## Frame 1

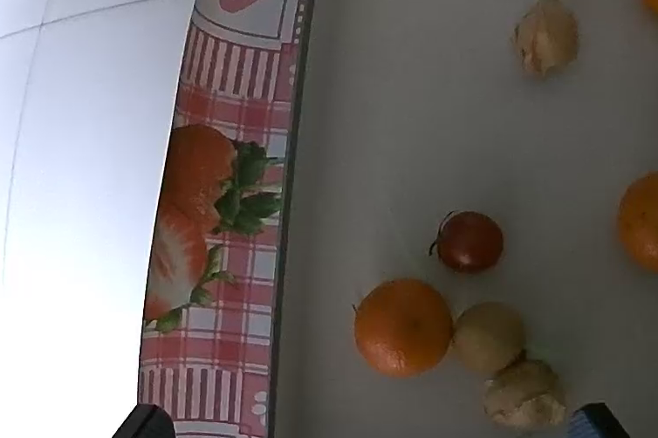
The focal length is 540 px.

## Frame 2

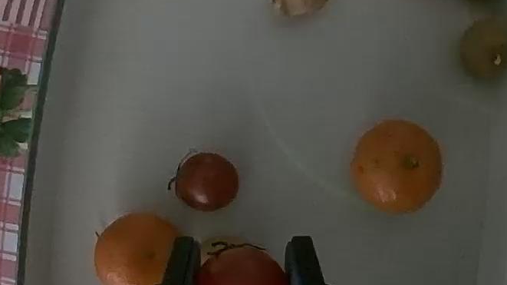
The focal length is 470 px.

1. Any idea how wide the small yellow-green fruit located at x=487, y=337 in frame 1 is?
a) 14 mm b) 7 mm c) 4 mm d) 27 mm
d
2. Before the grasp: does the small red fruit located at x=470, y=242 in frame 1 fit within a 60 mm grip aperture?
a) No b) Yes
b
